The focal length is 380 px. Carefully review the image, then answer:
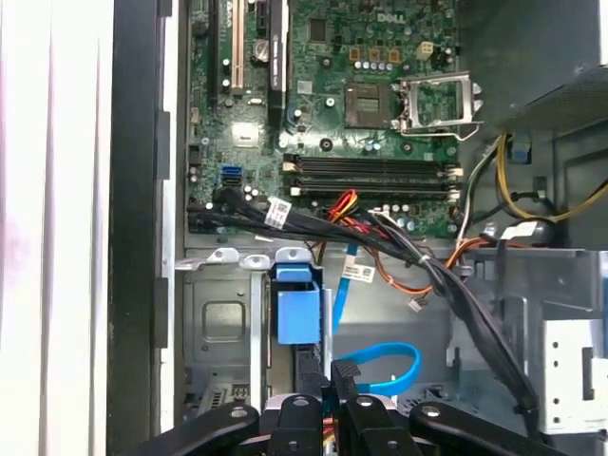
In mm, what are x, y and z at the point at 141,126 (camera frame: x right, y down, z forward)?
(-71, -46, 165)

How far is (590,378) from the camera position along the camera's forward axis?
7.96 inches

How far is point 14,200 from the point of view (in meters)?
0.32

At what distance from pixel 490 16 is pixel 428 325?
0.28 metres

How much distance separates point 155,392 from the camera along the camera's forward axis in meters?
0.17

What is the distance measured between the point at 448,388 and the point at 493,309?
110mm

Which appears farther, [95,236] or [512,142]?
[512,142]

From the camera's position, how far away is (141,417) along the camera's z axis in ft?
0.53

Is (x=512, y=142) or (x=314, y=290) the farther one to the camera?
(x=512, y=142)

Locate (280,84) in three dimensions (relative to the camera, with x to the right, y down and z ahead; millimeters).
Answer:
(-15, -103, 262)

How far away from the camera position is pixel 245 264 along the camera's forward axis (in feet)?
0.61

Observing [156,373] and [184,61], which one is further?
[184,61]

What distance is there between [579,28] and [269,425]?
28.3 cm

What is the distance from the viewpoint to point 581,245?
33.4 centimetres

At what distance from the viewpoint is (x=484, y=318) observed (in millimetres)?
255

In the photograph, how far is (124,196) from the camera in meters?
0.16

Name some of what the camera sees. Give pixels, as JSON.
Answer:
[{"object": "blue cable", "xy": [409, 351]}]

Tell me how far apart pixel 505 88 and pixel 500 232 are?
13.3 centimetres
